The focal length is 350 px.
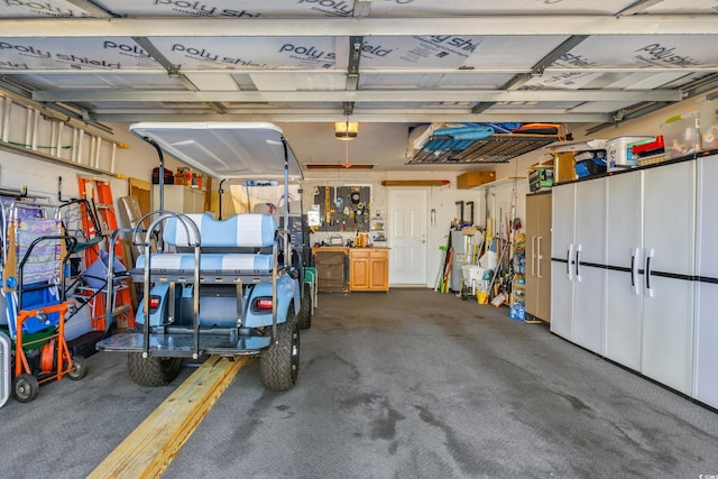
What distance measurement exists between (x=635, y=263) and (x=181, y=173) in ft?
19.4

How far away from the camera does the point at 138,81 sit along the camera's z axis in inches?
126

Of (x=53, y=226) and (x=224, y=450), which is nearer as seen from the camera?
(x=224, y=450)

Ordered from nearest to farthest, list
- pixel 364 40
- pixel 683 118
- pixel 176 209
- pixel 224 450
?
pixel 224 450
pixel 364 40
pixel 683 118
pixel 176 209

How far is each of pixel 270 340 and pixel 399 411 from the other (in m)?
1.04

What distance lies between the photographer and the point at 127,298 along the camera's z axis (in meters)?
4.52

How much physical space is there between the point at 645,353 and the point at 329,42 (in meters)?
3.71

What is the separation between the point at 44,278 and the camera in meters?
3.11

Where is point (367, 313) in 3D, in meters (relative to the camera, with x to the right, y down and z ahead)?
(0.14, 1.19, 5.62)

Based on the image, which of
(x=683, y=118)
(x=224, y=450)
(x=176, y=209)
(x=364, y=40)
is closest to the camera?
(x=224, y=450)

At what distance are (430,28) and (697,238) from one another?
2548mm

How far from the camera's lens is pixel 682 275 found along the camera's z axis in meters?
2.76

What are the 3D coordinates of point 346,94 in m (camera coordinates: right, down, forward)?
(-0.12, -1.36, 3.27)

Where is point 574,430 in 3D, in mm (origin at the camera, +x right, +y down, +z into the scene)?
(1399, 1236, 2262)

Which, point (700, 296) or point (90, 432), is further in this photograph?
point (700, 296)

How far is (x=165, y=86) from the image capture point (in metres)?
3.33

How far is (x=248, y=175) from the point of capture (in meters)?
4.14

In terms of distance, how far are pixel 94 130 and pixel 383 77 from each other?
3718 mm

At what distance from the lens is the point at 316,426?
227 cm

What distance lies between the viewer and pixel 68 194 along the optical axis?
4.03 meters

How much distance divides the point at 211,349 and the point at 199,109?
114 inches

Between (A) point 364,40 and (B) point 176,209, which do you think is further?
(B) point 176,209

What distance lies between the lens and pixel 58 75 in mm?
3094
